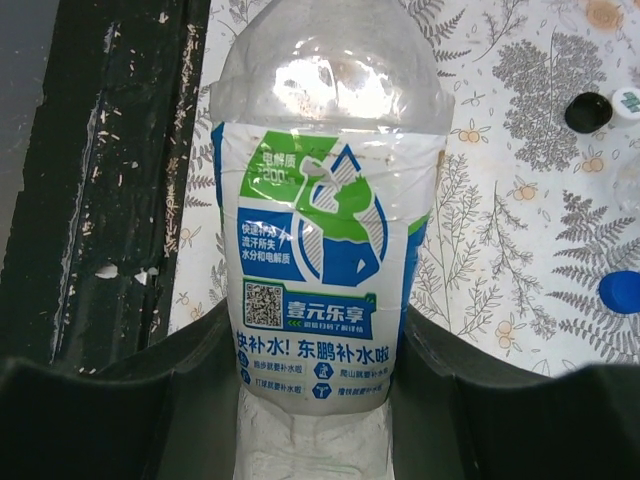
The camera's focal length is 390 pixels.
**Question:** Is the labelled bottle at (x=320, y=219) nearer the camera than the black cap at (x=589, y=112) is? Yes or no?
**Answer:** yes

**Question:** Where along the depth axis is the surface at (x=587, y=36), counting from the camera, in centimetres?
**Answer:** Roughly 33 cm from the viewpoint.

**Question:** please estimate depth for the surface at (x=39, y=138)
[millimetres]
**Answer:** About 336 mm from the camera.

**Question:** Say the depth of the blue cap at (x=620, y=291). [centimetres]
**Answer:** Looks like 27 cm.

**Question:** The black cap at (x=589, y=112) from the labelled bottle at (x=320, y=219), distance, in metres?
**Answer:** roughly 0.32 m

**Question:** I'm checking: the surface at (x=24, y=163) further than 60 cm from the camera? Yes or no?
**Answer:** no

